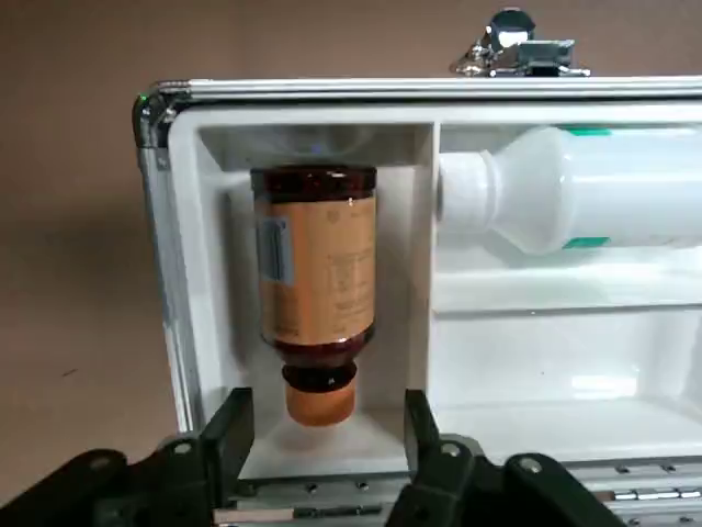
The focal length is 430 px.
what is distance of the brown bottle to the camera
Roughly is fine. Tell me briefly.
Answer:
About 134 mm from the camera.
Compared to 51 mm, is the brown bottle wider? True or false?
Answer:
False
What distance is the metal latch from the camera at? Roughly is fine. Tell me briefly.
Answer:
133 mm.
